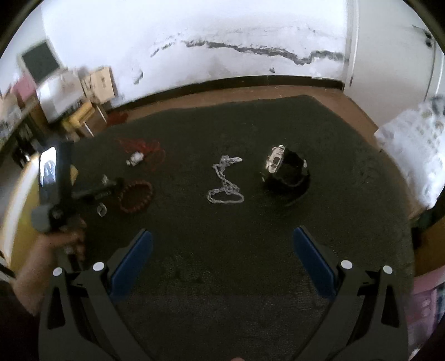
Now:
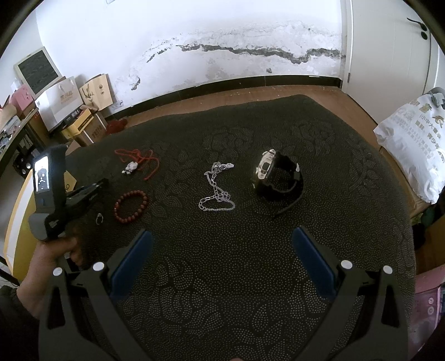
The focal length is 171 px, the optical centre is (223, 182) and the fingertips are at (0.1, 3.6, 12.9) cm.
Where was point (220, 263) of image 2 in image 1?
[228, 255]
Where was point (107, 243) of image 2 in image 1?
[111, 235]
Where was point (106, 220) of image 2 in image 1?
[110, 211]
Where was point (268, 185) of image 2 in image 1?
[278, 179]
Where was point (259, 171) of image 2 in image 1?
[269, 165]
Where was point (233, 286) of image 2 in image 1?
[240, 278]
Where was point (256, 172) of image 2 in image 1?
[266, 166]
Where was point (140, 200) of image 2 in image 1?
[146, 191]
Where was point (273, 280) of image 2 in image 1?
[280, 273]
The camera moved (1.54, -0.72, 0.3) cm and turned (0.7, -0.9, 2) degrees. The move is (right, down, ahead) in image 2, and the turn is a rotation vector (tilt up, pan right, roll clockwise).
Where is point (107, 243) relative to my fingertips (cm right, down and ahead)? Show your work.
Match in image 1: (111, 235)
Lens distortion: too large to triangulate
Estimated depth ≈ 21.7 cm
Right of the camera ≈ -18.7 cm
Down from the camera ≈ 10.0 cm
Offset = (right, down, depth) − fingertips = (-18.7, 10.0, 21.7) − (0.1, 3.6, 12.9) = (-18.8, 6.4, 8.8) cm
Between the fingers? no
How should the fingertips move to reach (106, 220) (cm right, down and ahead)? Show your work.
Match in image 1: (110, 211)
Lens distortion: too large to triangulate
Estimated depth ≈ 24.4 cm
Right of the camera ≈ -20.6 cm
Down from the camera ≈ 6.8 cm
Offset = (right, down, depth) − fingertips = (-20.6, 6.8, 24.4) − (0.1, 3.6, 12.9) = (-20.7, 3.2, 11.5) cm
Between the fingers? no
